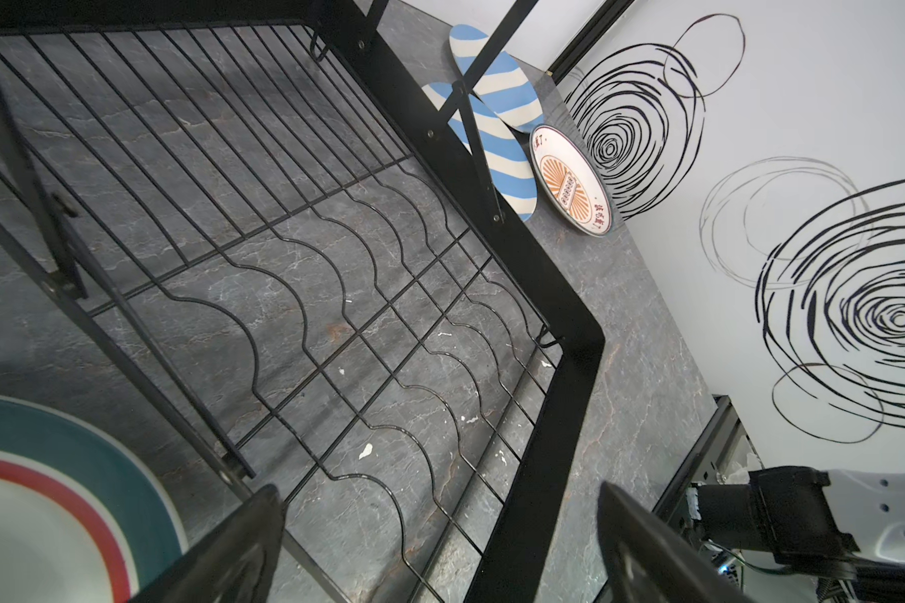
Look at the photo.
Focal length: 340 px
Query: What's the approach-axis offset to the dish rack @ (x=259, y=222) from the fingertips (centimetres)?
Result: 17.4
Query: Compared with the jaws, is the teal-and-red-rimmed plate @ (x=71, y=522) on the left or the right?
Result: left
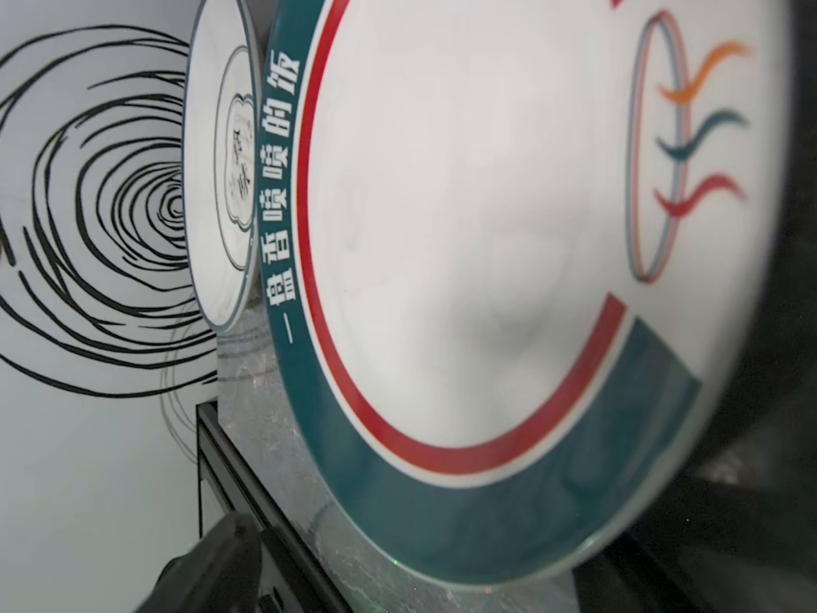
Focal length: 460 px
Query: What's the approach-axis offset to the plate @ (x=222, y=65) from the fingertips (centimetres)?
Result: 29.0
Query: Compared with the jaws, is the plate @ (x=222, y=65) on the left or the right?
Result: left
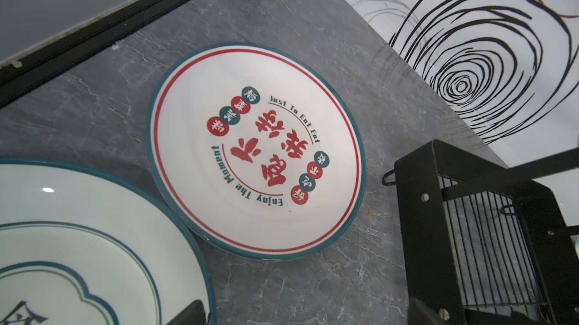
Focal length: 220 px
Query: What's the approach-axis offset to the teal-rimmed plate @ (x=104, y=265) from the fingertips (centimetres)?
Result: 3.9
Query: Compared with the jaws, is the teal-rimmed plate @ (x=104, y=265) on the left or the right?
Result: left
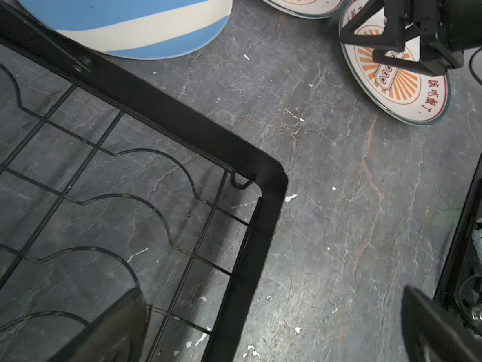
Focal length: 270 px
Query: What's the approach-axis offset to the dish rack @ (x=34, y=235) from the fingertips (centimetres)?
Result: 6.8
Query: Compared with the jaws, is the dish rack on the left or the right?
Result: left
